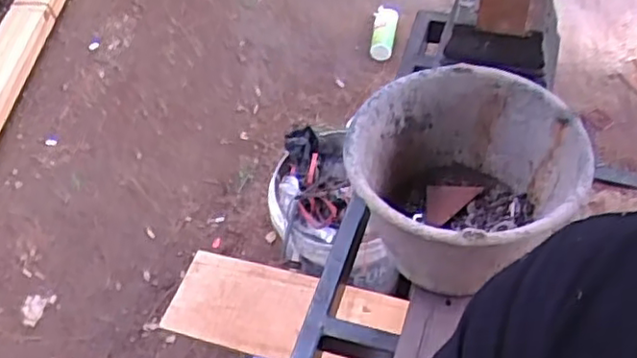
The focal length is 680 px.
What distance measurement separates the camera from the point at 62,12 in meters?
2.04

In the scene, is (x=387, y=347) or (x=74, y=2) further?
(x=74, y=2)

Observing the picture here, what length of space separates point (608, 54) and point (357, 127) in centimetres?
139.8

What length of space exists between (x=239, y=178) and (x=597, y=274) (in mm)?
1639

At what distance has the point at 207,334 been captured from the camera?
1285 mm

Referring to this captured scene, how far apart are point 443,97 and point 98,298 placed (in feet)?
3.66

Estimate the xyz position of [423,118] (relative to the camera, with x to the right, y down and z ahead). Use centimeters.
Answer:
(14.1, -8.1, 90.8)

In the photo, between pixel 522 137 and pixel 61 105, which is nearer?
pixel 522 137

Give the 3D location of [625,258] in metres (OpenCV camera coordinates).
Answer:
(0.122, 0.032, 0.269)

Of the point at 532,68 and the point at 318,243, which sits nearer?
the point at 532,68

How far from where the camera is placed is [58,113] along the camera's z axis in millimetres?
1880

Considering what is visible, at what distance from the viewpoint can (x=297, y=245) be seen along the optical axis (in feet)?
4.37

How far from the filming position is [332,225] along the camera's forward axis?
132.7 cm

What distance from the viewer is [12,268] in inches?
66.15

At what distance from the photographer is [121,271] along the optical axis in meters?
1.70

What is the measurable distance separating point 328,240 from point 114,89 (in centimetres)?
95.0

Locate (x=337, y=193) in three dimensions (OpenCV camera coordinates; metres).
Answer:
(0.039, 0.029, 1.381)

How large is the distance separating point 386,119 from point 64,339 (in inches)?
43.22

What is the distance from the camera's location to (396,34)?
82.16 inches

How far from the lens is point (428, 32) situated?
1.29 m

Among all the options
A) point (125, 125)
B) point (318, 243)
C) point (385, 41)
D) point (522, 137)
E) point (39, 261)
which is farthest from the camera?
point (385, 41)

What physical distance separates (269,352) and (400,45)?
1.20 m

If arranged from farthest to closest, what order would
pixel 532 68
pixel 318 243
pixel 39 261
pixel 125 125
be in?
pixel 125 125 > pixel 39 261 > pixel 318 243 > pixel 532 68
